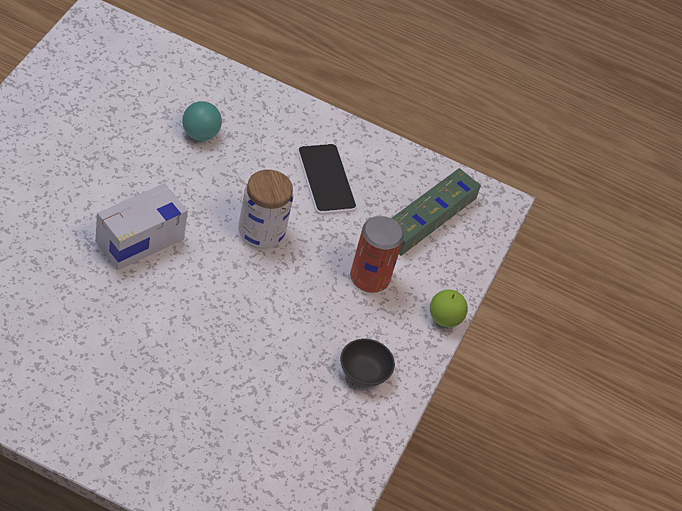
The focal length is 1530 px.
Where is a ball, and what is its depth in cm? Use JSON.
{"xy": [202, 121], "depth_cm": 254.5}
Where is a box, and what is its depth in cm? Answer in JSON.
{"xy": [141, 226], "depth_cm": 236.7}
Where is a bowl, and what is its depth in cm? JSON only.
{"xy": [367, 362], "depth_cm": 236.4}
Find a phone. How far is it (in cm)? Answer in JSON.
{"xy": [327, 179], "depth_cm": 257.7}
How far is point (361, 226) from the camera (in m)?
2.536
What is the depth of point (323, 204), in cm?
254.2
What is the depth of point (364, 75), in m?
3.768
